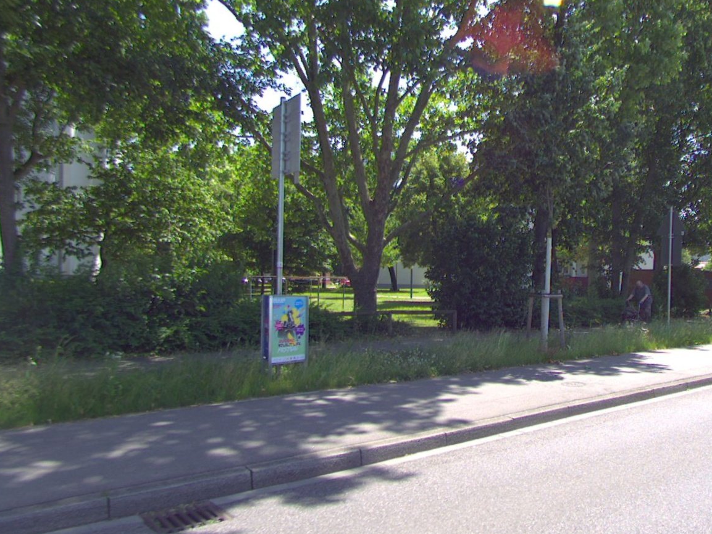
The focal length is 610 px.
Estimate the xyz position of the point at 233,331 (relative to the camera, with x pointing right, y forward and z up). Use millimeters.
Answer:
(-2335, 12145, -1211)

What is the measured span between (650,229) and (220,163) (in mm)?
16009

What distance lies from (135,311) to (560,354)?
7.64 meters

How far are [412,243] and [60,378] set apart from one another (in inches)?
1329

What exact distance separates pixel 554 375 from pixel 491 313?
25.0 feet

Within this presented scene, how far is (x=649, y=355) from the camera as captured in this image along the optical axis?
1149cm

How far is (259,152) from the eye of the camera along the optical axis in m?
19.0

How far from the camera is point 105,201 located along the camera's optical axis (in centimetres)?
2608

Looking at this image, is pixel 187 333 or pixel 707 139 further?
pixel 707 139

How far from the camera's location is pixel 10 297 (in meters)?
10.7

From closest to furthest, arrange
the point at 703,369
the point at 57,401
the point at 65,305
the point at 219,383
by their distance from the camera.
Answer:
the point at 57,401 → the point at 219,383 → the point at 703,369 → the point at 65,305

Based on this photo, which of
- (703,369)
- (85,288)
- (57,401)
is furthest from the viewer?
(85,288)

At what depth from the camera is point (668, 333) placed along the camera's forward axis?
13648 mm

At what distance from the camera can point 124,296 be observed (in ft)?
37.4

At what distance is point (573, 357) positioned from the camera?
1117 cm

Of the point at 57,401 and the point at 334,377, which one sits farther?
the point at 334,377

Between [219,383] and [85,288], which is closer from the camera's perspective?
[219,383]

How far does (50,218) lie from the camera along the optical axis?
25.9 m

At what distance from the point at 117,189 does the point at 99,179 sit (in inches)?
37.2

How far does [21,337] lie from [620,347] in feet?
35.5

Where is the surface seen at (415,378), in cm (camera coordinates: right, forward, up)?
(89, 885, -156)

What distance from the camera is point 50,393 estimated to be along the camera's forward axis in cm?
658

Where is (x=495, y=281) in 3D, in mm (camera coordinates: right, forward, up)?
(3864, 16600, -372)
